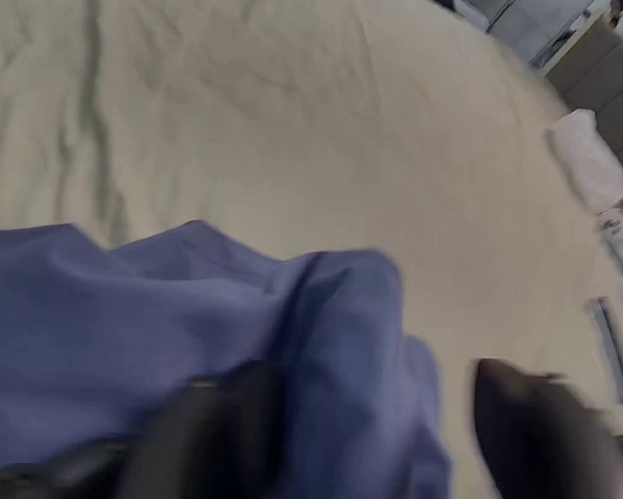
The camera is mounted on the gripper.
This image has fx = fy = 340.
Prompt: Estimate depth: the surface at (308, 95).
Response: Approximately 11.9 inches.

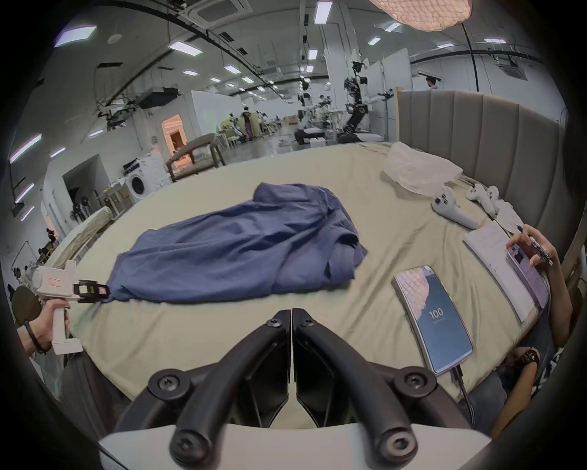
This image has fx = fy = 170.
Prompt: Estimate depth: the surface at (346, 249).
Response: Approximately 9.9 inches.

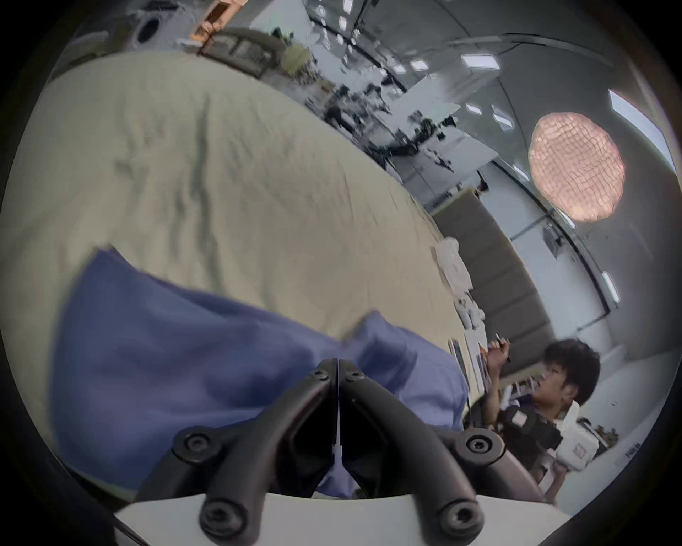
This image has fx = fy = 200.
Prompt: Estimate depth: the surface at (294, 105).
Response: Approximately 23.6 inches.

